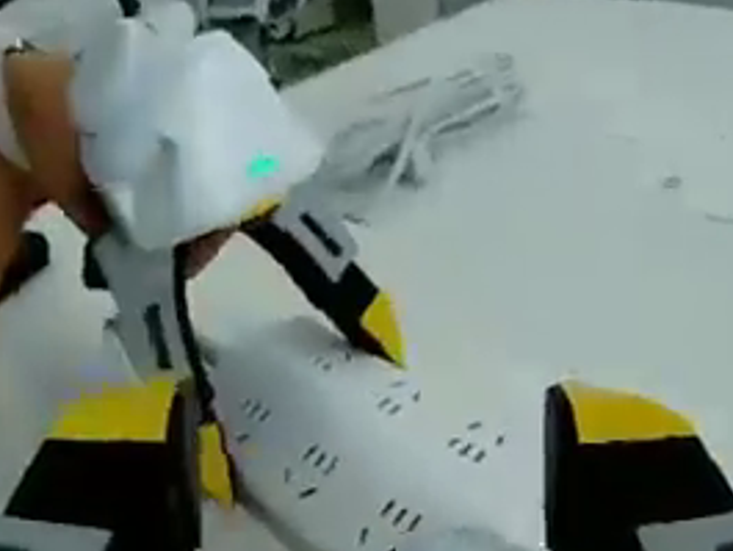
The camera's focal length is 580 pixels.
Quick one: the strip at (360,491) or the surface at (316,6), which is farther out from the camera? surface at (316,6)
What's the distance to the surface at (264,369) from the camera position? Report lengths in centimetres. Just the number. 29.0
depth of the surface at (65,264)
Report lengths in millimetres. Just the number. 451
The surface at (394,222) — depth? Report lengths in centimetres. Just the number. 43.5
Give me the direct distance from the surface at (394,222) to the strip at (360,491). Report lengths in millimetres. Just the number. 242
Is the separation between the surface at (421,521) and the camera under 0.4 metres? yes
